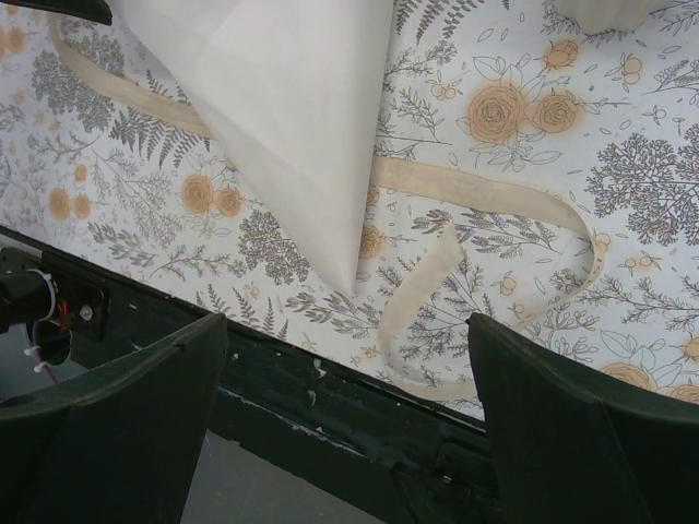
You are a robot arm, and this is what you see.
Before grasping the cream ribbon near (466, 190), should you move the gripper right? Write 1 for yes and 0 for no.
1
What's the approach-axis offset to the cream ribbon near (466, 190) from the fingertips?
around 176mm
